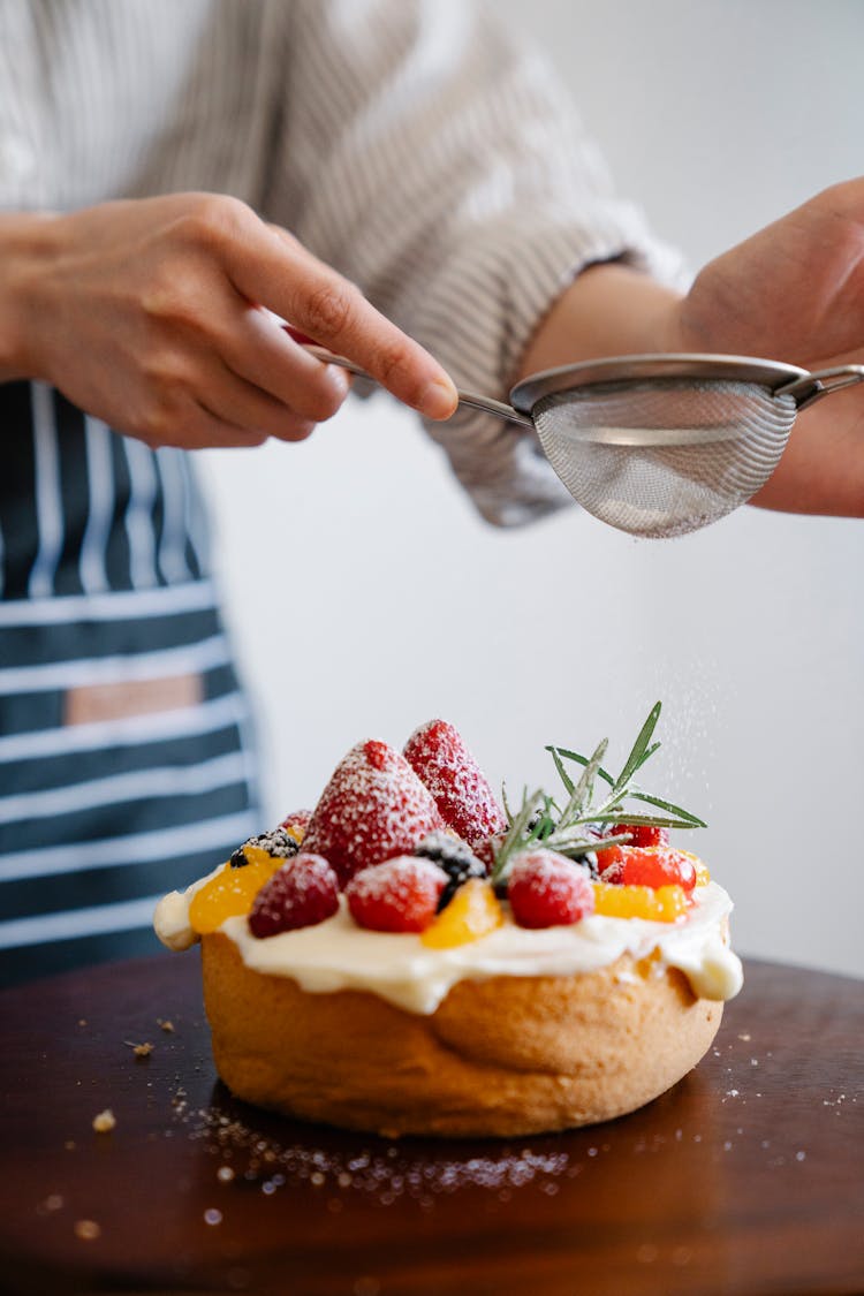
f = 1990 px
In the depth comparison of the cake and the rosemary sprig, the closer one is the cake.
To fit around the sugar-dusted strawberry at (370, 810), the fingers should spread 1.4 inches.
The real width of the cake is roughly 5.9 inches.
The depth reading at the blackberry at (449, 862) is 21.3 inches.
